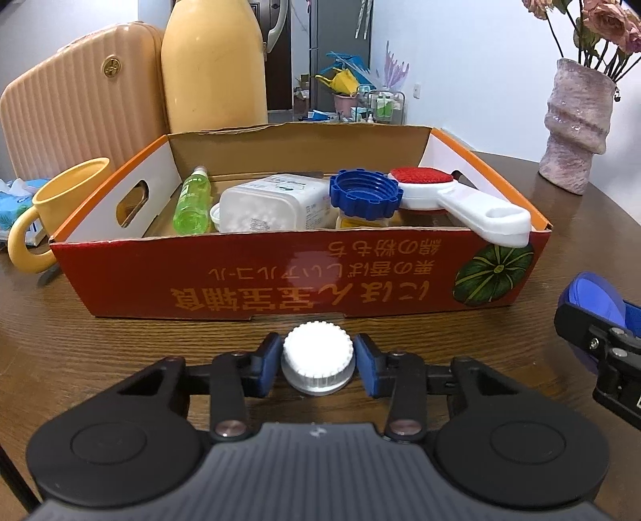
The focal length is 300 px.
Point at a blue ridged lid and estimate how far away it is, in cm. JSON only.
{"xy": [363, 194], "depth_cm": 20.9}
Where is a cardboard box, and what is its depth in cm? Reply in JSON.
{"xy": [112, 250], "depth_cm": 13.6}
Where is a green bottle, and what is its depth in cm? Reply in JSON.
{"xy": [190, 216], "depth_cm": 23.8}
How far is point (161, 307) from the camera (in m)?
0.170
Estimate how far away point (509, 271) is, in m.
0.165
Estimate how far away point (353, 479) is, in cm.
4.5
